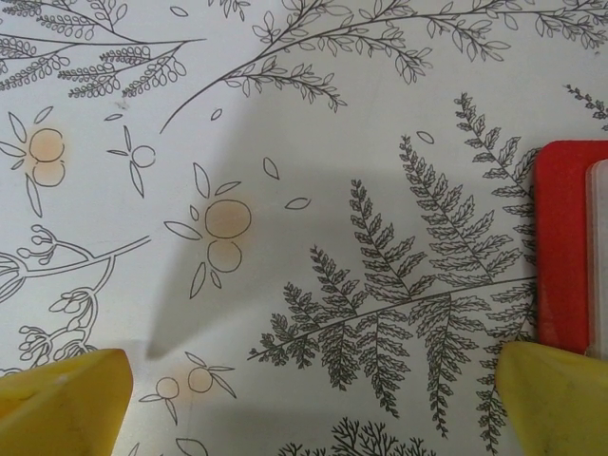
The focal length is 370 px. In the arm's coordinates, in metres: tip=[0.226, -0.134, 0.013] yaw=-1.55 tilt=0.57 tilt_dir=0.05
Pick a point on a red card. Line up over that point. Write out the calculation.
Red card: pixel (562, 163)
Spot straight below the gripper: (314, 361)
Offset right in the image ≈ 0.064 m
Offset up in the image ≈ 0.049 m
Image right, in the arm's axes = (cos(yaw), sin(yaw)) = (cos(-1.55), sin(-1.55)) = (0.021, -1.000)
Image up, in the arm's axes = (-sin(yaw), cos(yaw)) = (1.000, 0.021)
Move = offset right * image right + offset up * image up = 0.064 * (0.021, -1.000) + 0.049 * (1.000, 0.021) = (0.050, -0.063) m
New position = tip + move = (0.226, -0.134) + (0.050, -0.063) = (0.276, -0.197) m
Distance to move = sqrt(0.050^2 + (-0.063)^2) = 0.080 m
Lined up before the move (within 0.02 m)? 0.080 >= 0.02, so no
